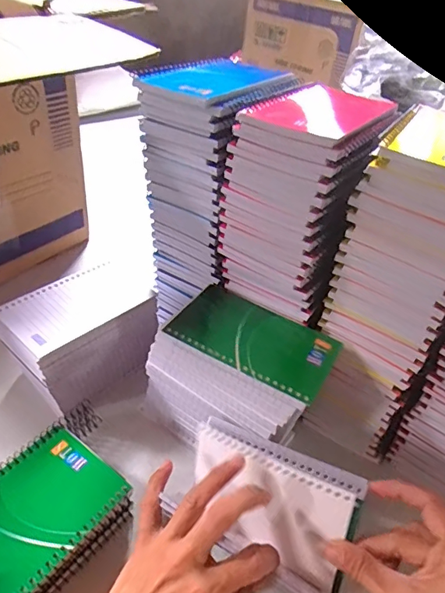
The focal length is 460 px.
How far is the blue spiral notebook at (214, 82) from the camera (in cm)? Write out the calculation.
Opposite edges: (134, 82), (295, 77)
Real span: about 14.4 cm
Span in pixels = sqrt((295 - 134)^2 + (82 - 77)^2) = 161 px
Depth = focal length * real span / span in pixels = 460 * 14.4 / 161 = 41.1 cm
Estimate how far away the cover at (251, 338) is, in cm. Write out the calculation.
Opposite edges: (187, 305), (327, 376)
Real span: about 13.0 cm
Span in pixels = sqrt((327 - 187)^2 + (376 - 305)^2) = 157 px
Depth = focal length * real span / span in pixels = 460 * 13.0 / 157 = 38.1 cm
